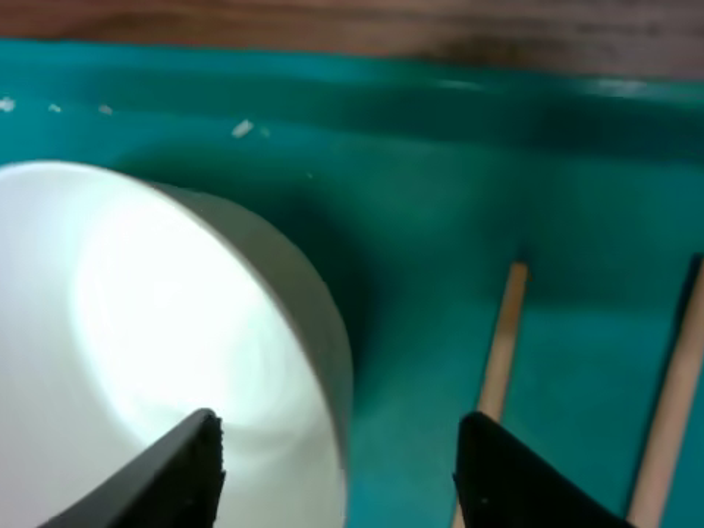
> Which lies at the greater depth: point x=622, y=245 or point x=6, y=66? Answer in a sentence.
From the camera's viewpoint, the farther of point x=622, y=245 and point x=6, y=66 is point x=6, y=66.
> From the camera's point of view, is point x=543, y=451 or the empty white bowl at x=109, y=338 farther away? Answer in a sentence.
Between the empty white bowl at x=109, y=338 and point x=543, y=451, the more distant from the lens is the empty white bowl at x=109, y=338.
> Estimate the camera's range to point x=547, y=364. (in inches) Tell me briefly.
Point x=547, y=364 has a depth from the camera of 4.8 inches.
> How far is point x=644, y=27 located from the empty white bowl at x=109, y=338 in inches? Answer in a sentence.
The actual distance between point x=644, y=27 and the empty white bowl at x=109, y=338 is close to 6.4 inches.
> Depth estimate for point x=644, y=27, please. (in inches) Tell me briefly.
The depth of point x=644, y=27 is 3.9 inches.
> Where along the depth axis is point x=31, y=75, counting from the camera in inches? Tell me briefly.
The camera's distance to point x=31, y=75 comes out to 5.6 inches.
